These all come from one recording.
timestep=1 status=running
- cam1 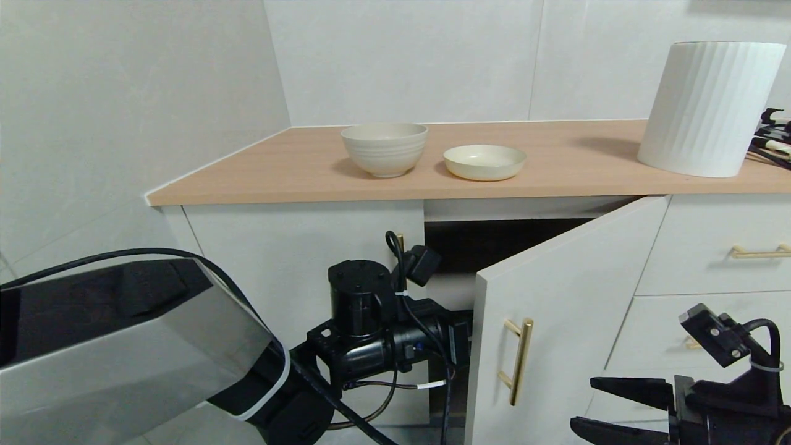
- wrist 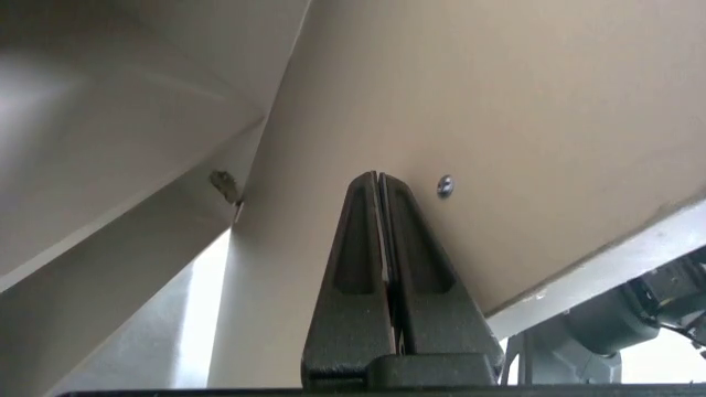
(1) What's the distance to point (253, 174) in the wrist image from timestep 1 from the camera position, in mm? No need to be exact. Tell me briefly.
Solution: That's 500 millimeters.
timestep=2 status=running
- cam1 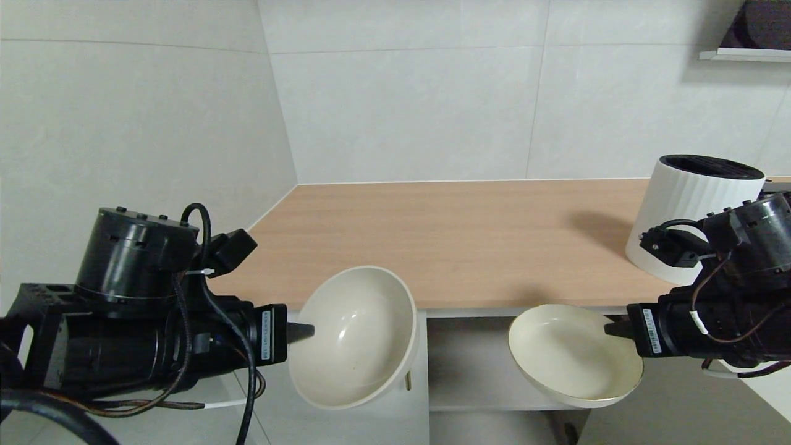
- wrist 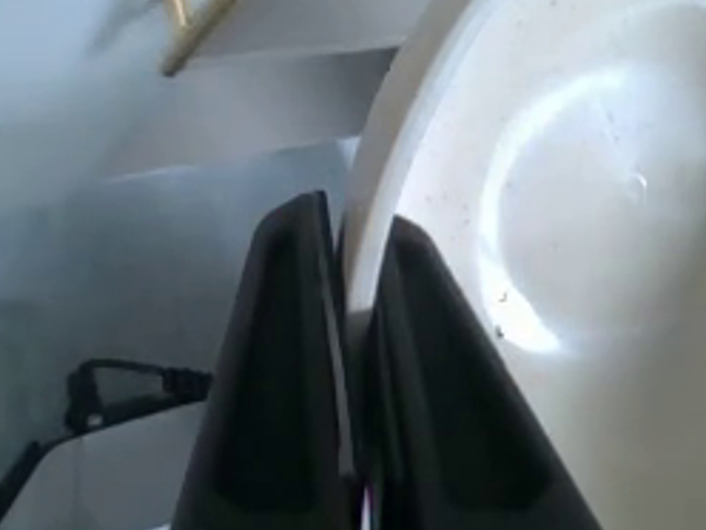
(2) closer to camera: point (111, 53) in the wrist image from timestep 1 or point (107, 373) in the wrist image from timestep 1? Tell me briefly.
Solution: Point (111, 53) in the wrist image from timestep 1, it seems.
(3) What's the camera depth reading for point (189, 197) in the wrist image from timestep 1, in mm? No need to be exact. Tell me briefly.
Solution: 606 millimeters from the camera.
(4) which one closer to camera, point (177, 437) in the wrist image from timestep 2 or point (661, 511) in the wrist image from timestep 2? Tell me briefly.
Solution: Point (661, 511) in the wrist image from timestep 2 is nearer the lens.
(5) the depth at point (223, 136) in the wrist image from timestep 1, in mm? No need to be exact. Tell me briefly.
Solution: The depth is 410 millimeters.
